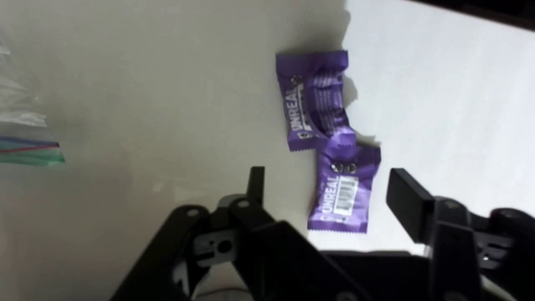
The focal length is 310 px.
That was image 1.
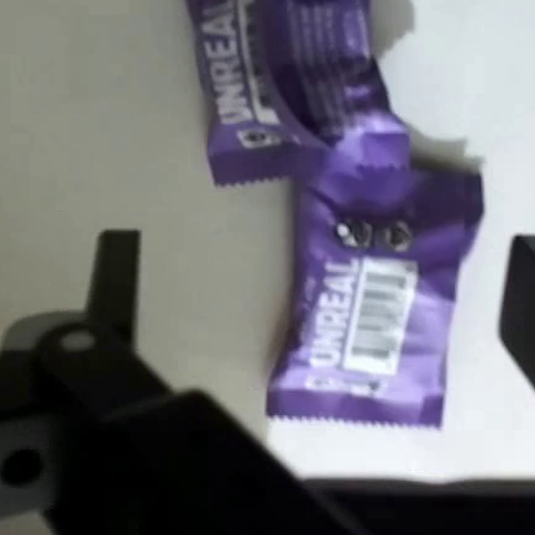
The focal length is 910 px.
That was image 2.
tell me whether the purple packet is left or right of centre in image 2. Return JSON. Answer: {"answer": "right"}
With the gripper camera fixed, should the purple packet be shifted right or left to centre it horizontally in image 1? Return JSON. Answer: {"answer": "left"}
